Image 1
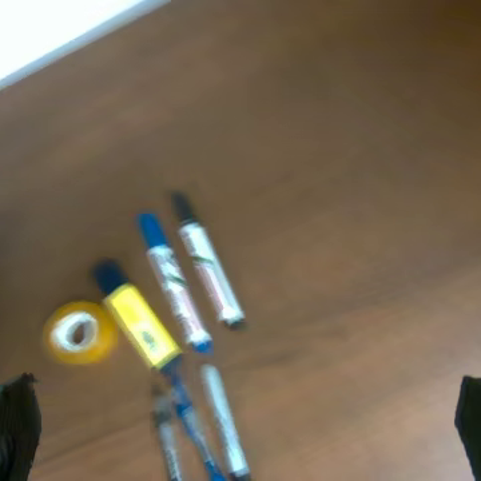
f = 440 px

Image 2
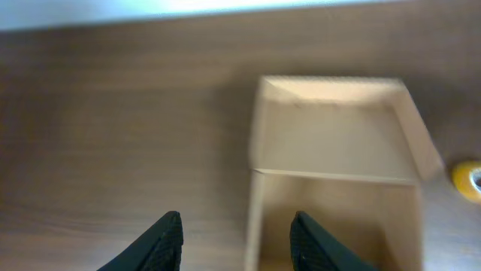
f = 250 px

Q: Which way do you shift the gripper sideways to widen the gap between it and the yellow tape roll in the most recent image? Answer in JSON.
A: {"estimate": "left"}
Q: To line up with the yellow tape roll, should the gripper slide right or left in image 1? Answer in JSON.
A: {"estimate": "left"}
